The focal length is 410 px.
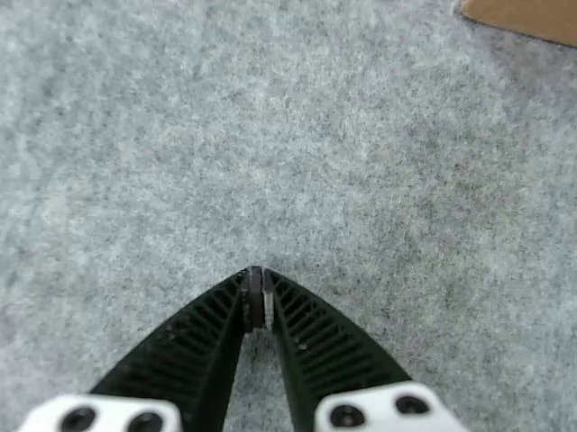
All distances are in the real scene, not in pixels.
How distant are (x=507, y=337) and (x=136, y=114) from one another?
0.143 m

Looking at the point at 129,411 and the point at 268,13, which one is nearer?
the point at 129,411

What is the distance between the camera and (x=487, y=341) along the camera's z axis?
13.6 centimetres

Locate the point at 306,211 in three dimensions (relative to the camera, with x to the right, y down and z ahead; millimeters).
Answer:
(10, 1, 135)

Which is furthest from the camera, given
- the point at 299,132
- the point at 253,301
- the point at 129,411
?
the point at 299,132

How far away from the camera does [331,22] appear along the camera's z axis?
14.0cm

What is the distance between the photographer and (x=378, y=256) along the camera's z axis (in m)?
0.135

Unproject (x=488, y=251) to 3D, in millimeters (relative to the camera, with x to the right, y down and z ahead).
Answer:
(71, 14, 139)

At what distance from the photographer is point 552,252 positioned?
0.140 meters

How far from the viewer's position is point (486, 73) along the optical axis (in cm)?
14.5

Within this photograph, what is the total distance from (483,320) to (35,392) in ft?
0.465

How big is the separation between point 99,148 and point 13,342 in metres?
0.063

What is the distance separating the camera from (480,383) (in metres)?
0.134

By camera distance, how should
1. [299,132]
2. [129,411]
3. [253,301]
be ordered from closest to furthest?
[129,411] → [253,301] → [299,132]

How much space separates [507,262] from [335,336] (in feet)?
0.262

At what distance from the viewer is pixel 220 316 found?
104 millimetres

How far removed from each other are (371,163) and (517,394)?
9.0 centimetres

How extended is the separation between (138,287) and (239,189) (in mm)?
44

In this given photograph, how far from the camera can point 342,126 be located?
0.139m

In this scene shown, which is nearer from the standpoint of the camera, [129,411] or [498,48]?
[129,411]

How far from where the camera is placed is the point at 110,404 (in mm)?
70

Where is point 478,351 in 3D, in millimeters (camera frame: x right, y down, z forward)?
(66, 47, 135)

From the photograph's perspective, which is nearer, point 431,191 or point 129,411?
point 129,411
